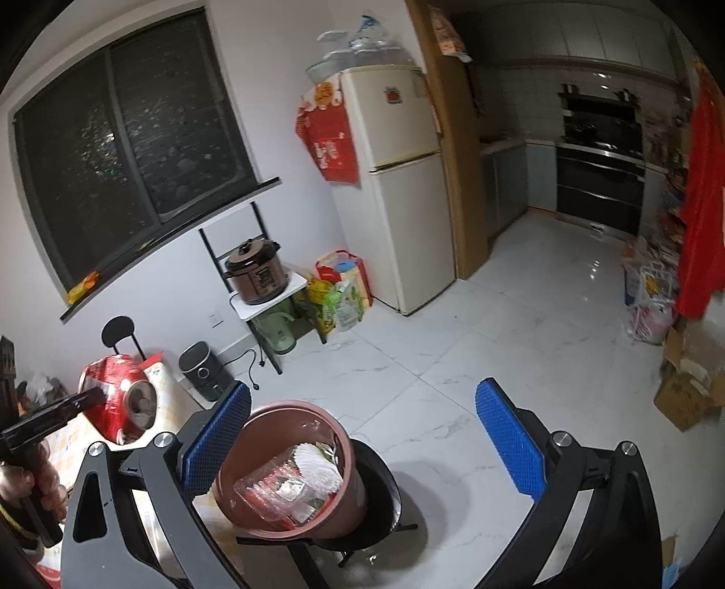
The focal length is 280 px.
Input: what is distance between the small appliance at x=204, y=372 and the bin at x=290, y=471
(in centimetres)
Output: 112.1
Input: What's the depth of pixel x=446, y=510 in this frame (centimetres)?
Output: 74.9
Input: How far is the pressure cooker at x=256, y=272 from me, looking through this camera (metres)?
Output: 1.212
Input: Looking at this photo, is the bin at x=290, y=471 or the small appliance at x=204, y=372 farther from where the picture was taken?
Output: small appliance
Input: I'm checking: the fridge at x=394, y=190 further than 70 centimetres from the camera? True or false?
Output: true
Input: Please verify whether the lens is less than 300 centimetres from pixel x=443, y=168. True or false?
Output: true
